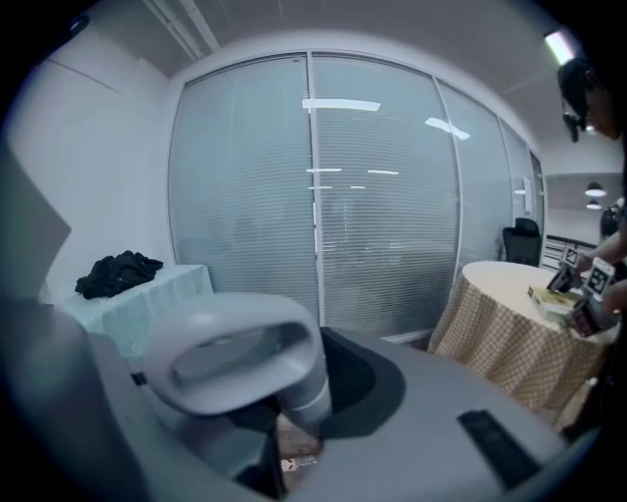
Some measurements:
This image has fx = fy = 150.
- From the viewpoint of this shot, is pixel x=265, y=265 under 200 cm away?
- yep
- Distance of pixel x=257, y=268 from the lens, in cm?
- That's 89.9 cm.
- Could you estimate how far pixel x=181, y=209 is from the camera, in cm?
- That's 80.1 cm.
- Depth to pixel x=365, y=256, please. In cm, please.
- Depth: 89.5 cm.
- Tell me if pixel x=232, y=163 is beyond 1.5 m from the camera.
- nope
